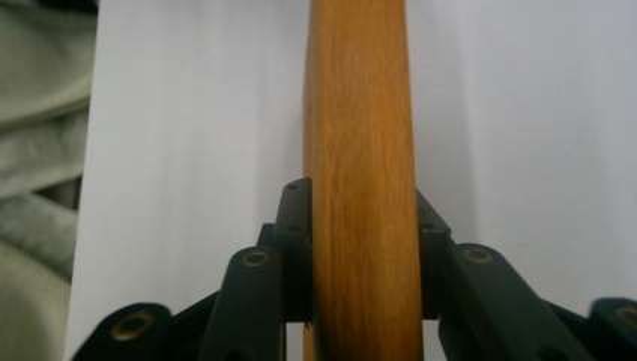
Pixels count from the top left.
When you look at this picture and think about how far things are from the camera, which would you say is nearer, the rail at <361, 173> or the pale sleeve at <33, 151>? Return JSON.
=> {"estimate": "rail"}
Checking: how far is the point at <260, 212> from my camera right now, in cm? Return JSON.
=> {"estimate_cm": 20.1}
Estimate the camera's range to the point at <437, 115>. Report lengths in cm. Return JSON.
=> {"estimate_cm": 19.0}
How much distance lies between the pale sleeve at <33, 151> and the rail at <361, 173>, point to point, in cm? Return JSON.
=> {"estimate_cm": 27.6}
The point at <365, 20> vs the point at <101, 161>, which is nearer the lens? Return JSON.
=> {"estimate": "point at <365, 20>"}
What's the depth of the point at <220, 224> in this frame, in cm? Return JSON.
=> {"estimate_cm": 20.4}
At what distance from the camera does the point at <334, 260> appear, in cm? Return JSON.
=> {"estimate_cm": 6.6}
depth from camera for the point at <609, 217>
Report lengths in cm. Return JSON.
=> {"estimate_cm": 16.8}
